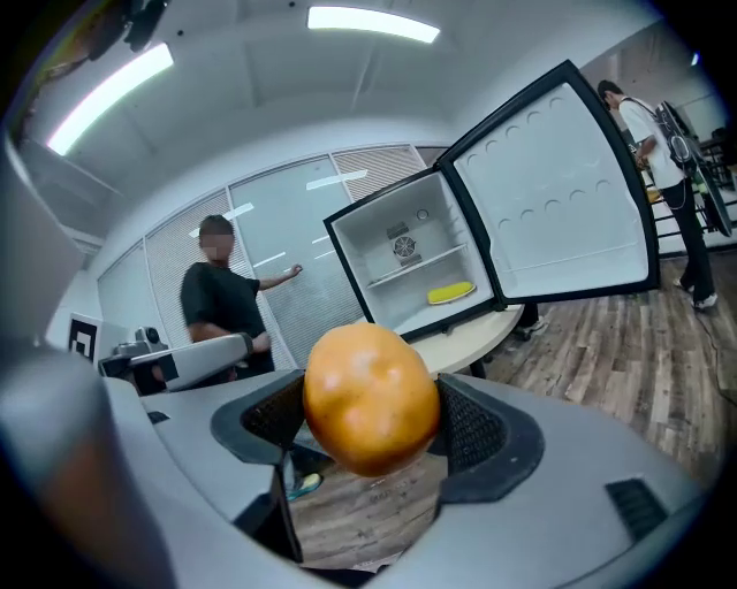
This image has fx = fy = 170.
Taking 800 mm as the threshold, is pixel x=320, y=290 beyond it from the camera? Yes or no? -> yes
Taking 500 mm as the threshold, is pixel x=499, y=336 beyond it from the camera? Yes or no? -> no
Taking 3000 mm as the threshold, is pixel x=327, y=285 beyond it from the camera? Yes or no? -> no
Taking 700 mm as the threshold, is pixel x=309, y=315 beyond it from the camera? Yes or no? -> yes
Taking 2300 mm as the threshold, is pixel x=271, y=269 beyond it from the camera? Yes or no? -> no
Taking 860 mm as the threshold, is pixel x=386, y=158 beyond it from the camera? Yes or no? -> yes
